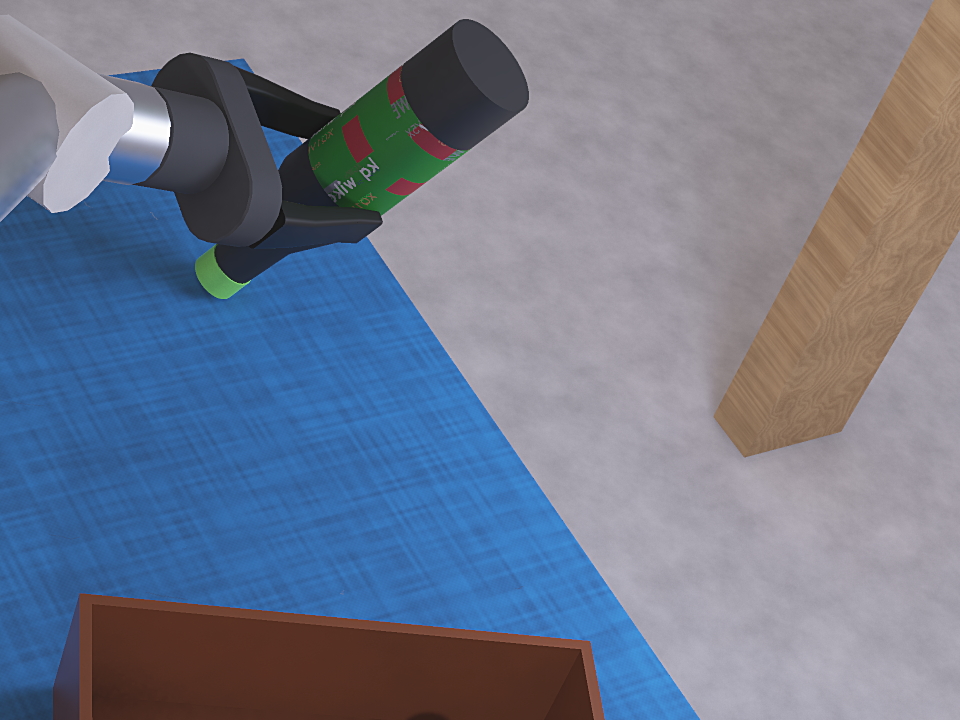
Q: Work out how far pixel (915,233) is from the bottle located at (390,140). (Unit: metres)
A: About 1.14 m
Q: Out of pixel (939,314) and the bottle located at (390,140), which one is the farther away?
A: Pixel (939,314)
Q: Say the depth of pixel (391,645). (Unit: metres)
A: About 1.17 m
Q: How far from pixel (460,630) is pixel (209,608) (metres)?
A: About 0.13 m
